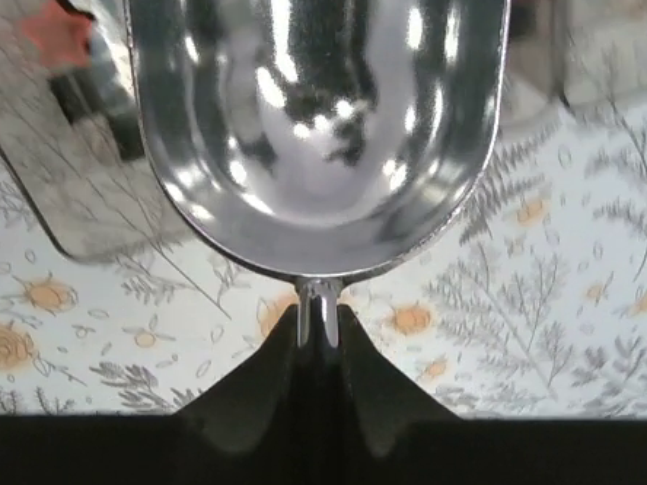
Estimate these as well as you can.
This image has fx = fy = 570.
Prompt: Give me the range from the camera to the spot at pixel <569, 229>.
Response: 0.285 meters

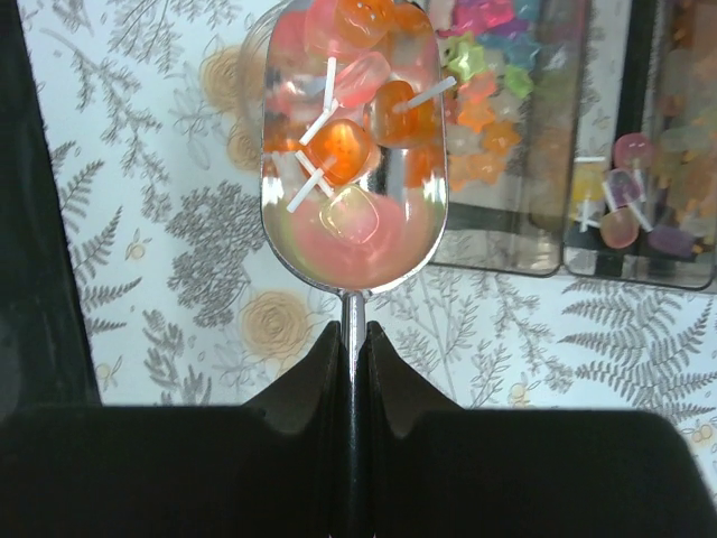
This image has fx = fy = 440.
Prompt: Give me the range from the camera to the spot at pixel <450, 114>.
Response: 0.258 meters

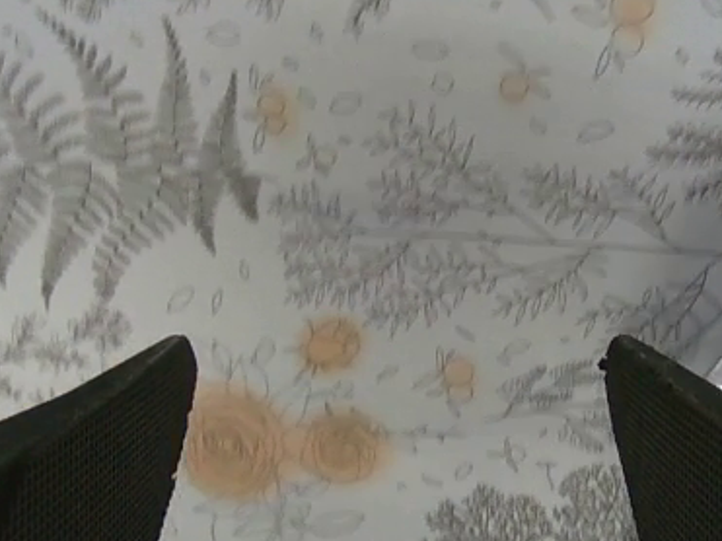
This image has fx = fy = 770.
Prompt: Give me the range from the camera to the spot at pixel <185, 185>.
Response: 0.262 meters

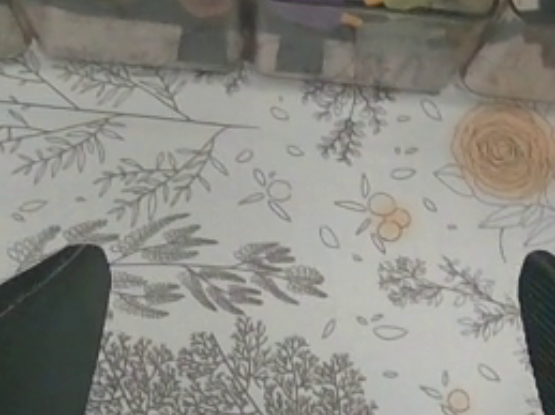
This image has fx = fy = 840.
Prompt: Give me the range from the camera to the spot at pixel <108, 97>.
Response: 0.306 meters

